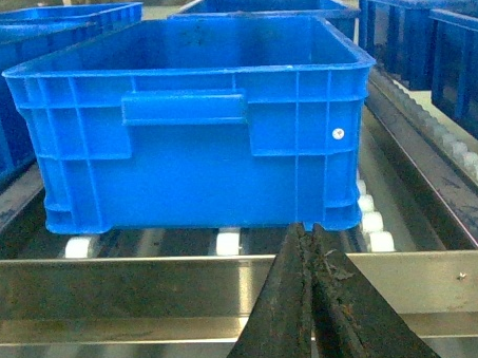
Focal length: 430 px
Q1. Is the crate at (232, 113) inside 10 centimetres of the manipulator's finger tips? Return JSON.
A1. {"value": false}

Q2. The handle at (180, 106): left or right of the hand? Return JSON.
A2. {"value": "left"}

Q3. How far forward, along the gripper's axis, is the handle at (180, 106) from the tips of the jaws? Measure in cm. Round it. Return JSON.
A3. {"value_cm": 24}

